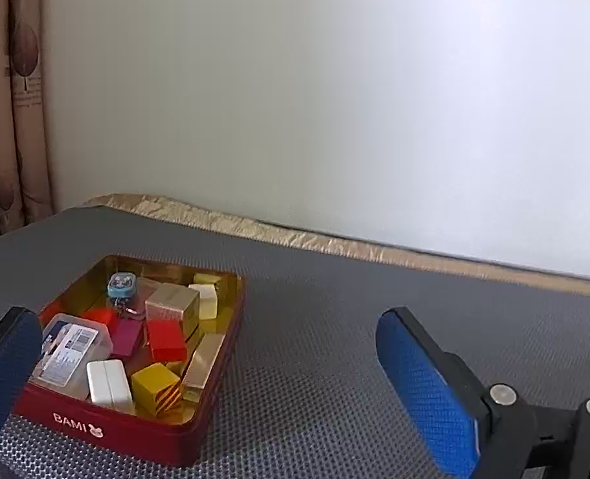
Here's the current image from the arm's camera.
**Question:** What's the depth of the point at (x=394, y=55) in this frame? Answer in a sentence.
**Answer:** The point at (x=394, y=55) lies at roughly 615 mm from the camera.

**Question:** In the actual world, the pale cream block @ (x=205, y=297) is how far from the magenta block @ (x=129, y=336)? Answer in a sentence.
**Answer:** The Euclidean distance from the pale cream block @ (x=205, y=297) to the magenta block @ (x=129, y=336) measures 101 mm.

**Question:** From the camera, how far is the white rounded block @ (x=108, y=383)? Answer in a sentence.
**Answer:** Seen from the camera, the white rounded block @ (x=108, y=383) lies at a depth of 281 mm.

**Question:** How far is the beige patterned cloth @ (x=276, y=231) from where the picture was taken? Tell me briefly.
**Answer:** The depth of the beige patterned cloth @ (x=276, y=231) is 735 mm.

**Question:** What's the camera depth reading for the grey honeycomb-textured mat @ (x=309, y=467)? Answer in a sentence.
**Answer:** The camera's distance to the grey honeycomb-textured mat @ (x=309, y=467) comes out to 285 mm.

**Question:** Between the pale cream block @ (x=205, y=297) and the point at (x=353, y=19), what's closest to the camera? Answer in a sentence.
**Answer:** Between the pale cream block @ (x=205, y=297) and the point at (x=353, y=19), the one more in the foreground is the pale cream block @ (x=205, y=297).

**Question:** depth of the red block @ (x=164, y=338)
Tell me briefly.
**Answer:** The camera depth at the red block @ (x=164, y=338) is 367 mm.

**Question:** What's the z-distance of the tan wooden block @ (x=174, y=302) from the camera? Tell me briefly.
**Answer:** The tan wooden block @ (x=174, y=302) sits 410 mm from the camera.

